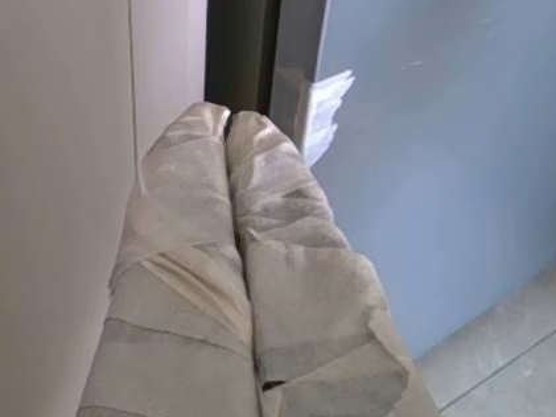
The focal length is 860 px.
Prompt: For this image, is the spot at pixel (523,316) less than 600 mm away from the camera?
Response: No.

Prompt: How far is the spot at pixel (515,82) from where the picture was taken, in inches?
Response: About 32.7 in.

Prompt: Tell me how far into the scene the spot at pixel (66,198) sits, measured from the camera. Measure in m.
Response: About 0.643 m.

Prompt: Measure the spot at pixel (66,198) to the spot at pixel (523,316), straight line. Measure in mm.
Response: About 874 mm.

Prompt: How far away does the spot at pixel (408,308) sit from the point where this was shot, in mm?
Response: About 1054 mm.

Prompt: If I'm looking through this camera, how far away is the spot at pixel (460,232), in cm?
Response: About 99.8 cm.

